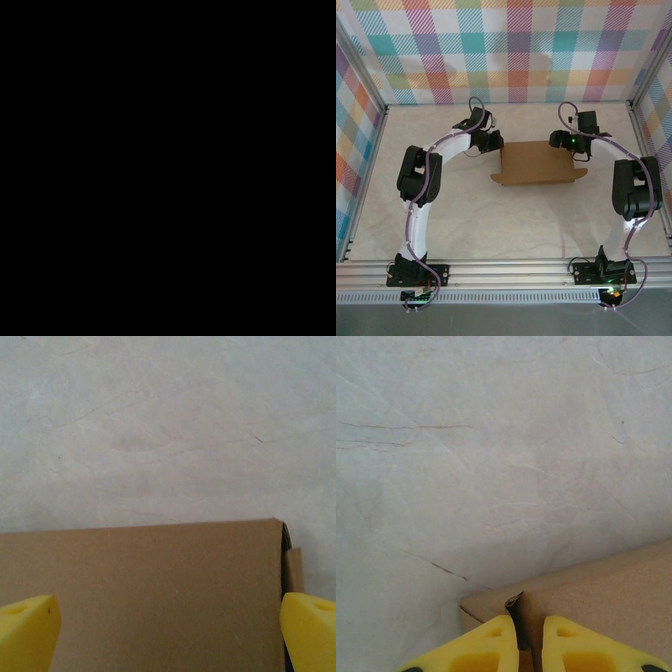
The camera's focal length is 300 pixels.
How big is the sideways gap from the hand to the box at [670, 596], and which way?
Looks like 6.4 cm right.
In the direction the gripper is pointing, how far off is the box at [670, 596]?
Still 3.8 cm.
